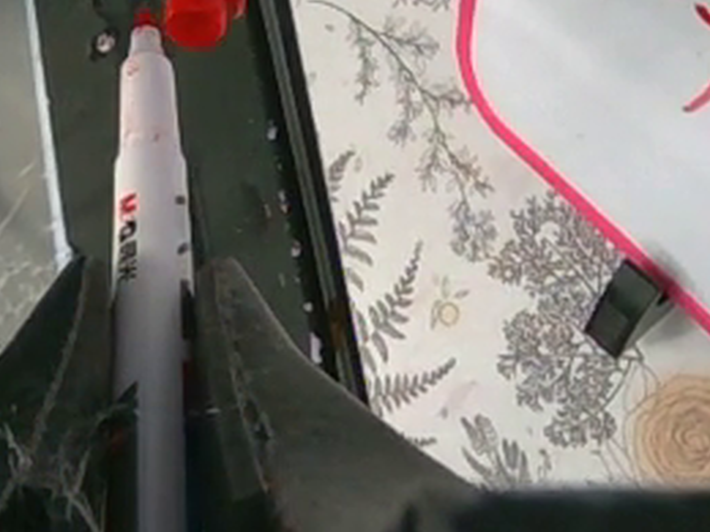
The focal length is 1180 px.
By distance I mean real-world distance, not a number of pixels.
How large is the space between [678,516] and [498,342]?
0.380m

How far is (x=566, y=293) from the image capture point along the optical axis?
403 millimetres

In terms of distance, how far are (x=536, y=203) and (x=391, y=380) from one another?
0.082 meters

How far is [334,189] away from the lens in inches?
18.04

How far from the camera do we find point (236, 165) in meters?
0.485

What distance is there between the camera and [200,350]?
4.76 inches

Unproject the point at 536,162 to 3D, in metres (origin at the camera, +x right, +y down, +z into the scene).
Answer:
(0.055, -0.033, 0.383)

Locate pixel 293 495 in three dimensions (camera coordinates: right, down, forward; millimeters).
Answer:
(-4, 14, 78)

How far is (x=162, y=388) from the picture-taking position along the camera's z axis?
0.401 ft

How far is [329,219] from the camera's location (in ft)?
1.511

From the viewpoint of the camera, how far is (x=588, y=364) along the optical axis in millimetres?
397

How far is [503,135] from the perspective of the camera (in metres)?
0.391

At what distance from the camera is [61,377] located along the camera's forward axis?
0.100 metres

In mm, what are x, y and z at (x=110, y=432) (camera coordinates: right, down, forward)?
(-24, 16, 113)

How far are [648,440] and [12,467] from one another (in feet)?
1.064
